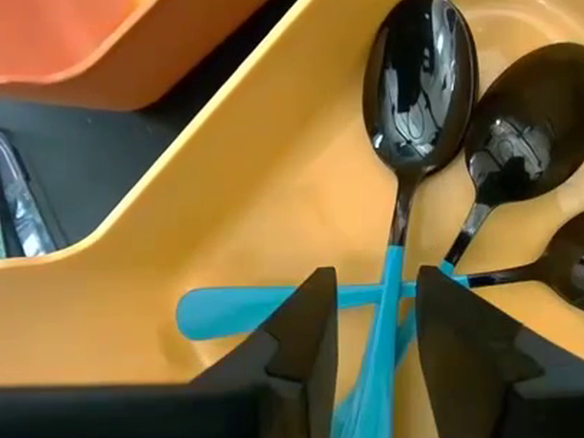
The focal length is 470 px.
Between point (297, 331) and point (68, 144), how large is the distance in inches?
7.74

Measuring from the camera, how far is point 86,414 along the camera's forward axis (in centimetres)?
3.7

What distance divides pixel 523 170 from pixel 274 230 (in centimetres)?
8.8

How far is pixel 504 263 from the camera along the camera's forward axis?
0.454 ft

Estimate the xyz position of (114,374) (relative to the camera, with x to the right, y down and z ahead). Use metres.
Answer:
(-0.057, 0.050, 0.157)

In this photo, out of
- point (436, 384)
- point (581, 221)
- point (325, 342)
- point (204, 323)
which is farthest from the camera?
point (204, 323)

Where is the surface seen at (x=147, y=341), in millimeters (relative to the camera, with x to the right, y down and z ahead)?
(-51, 43, 171)

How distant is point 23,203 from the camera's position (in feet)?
0.775

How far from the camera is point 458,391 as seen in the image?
8.2 centimetres

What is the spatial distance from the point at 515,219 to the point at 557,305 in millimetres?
28

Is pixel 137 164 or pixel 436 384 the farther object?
pixel 137 164

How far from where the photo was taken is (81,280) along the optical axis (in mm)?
152

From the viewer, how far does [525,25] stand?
13.8 centimetres

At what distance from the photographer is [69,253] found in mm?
146

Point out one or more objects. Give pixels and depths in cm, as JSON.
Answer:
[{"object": "black-headed spoon", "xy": [409, 111], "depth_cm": 13.8}]

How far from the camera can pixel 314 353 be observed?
0.208 ft

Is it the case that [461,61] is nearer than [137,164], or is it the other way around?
[461,61]

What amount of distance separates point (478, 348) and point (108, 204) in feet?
0.607
